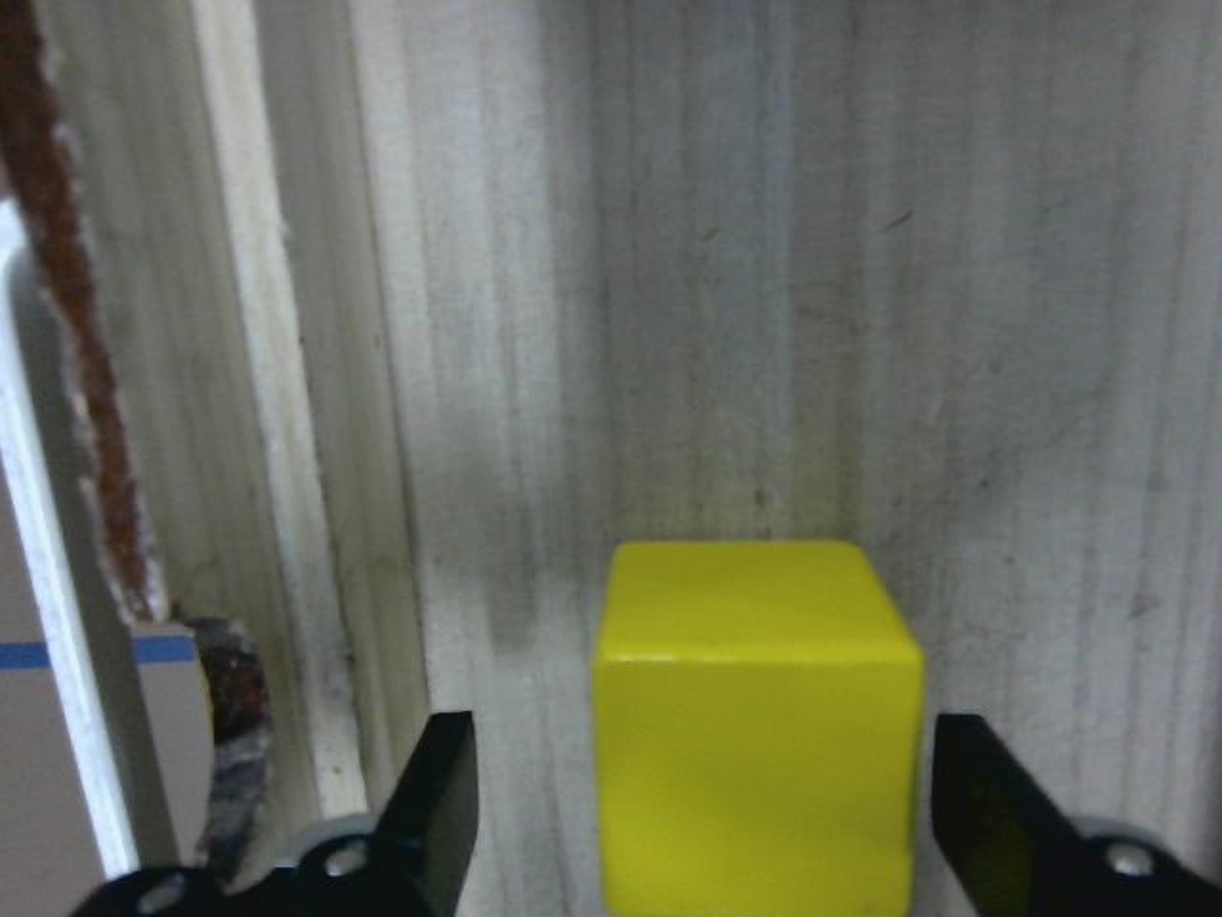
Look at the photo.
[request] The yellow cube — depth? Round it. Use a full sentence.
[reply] The yellow cube appears at a camera distance of 5 in.
